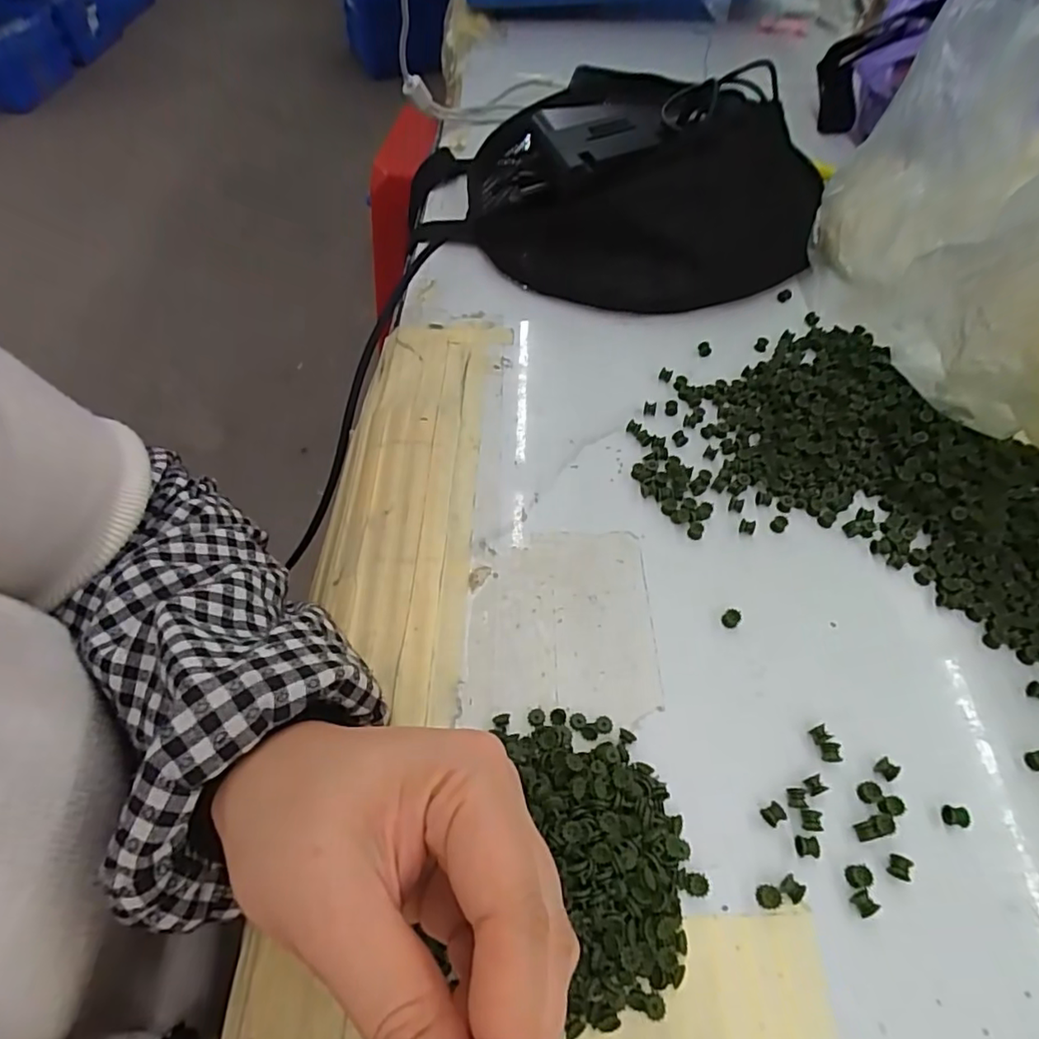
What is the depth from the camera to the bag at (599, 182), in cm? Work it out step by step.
Edge pixels: (410, 196), (824, 185)
Physical size across the line of sight ≈ 29.1 cm
Size in the image = √((824 − 410)² + (196 − 185)²) = 414 px
Focal length ≈ 590 px
Distance from the camera = focal length × physical size / size in the image = 590 × 29.1 / 414 = 41.5 cm
